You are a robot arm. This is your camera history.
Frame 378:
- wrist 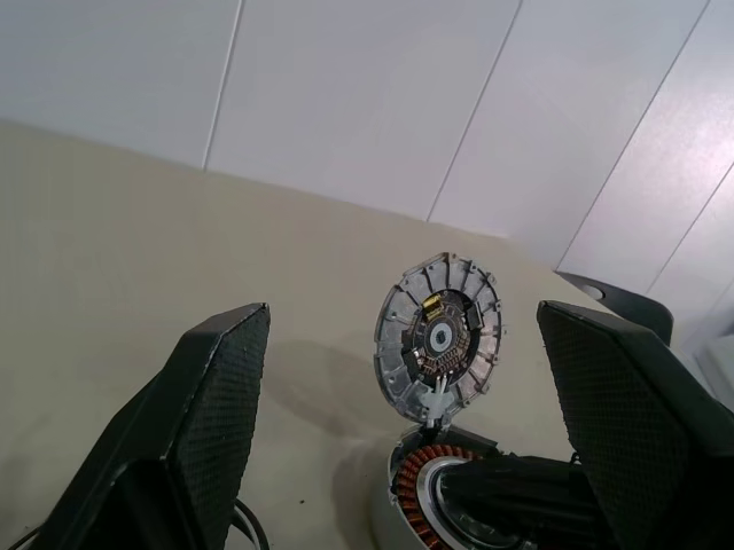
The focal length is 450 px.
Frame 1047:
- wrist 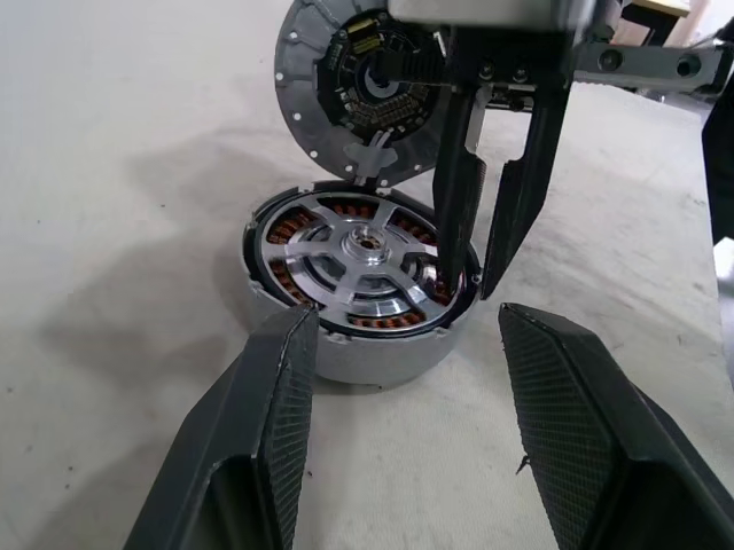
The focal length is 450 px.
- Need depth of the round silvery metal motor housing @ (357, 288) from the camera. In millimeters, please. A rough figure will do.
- approximately 164 millimeters
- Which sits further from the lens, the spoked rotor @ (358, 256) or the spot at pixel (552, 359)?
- the spoked rotor @ (358, 256)
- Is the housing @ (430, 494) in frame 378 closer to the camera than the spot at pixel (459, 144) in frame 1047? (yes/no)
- no
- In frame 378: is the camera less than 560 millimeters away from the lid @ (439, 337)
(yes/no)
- yes
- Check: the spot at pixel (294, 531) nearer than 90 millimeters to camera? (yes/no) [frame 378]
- no
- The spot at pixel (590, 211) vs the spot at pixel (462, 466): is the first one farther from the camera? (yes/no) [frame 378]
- yes
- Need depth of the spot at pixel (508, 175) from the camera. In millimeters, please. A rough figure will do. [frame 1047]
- approximately 149 millimeters
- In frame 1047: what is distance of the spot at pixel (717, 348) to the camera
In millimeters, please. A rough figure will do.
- approximately 241 millimeters
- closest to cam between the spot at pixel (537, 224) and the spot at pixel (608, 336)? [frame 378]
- the spot at pixel (608, 336)
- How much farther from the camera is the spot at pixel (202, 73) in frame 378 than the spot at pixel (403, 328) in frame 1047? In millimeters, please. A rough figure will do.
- 409 millimeters
